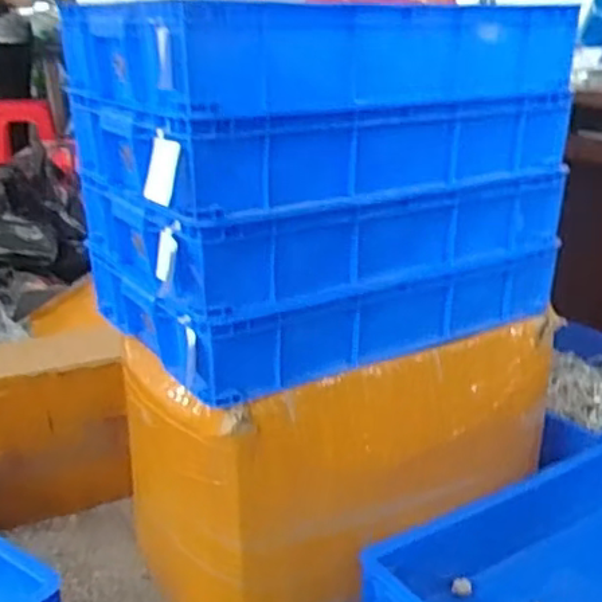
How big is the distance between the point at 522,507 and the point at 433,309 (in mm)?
332

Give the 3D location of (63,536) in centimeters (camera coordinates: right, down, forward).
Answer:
(-42.1, 41.9, 136.5)

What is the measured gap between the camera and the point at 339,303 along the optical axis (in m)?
0.948

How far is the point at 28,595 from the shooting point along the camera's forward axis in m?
0.881

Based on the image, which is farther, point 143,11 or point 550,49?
point 550,49

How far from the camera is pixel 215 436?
0.897 m

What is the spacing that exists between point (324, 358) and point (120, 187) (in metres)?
0.343

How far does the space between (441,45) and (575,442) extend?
66.4 cm

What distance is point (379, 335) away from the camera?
99.9cm

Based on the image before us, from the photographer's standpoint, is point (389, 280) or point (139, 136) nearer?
point (139, 136)

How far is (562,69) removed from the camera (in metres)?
1.021

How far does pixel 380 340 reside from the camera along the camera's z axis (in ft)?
3.287

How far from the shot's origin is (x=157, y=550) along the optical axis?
1199 mm

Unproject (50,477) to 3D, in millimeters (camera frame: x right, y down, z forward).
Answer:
(-448, 316, 1380)

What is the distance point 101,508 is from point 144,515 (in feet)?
0.941

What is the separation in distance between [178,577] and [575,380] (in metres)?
0.830

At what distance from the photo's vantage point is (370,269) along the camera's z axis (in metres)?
0.957

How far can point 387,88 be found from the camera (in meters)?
0.882

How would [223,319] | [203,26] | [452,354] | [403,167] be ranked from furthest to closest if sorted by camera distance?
[452,354], [403,167], [223,319], [203,26]

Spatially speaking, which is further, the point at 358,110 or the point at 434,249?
the point at 434,249

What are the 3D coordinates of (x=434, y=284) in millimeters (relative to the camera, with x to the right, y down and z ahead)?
(178, -22, 1019)

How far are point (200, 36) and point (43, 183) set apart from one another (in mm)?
1198

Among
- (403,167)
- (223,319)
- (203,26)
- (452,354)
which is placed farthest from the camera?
(452,354)
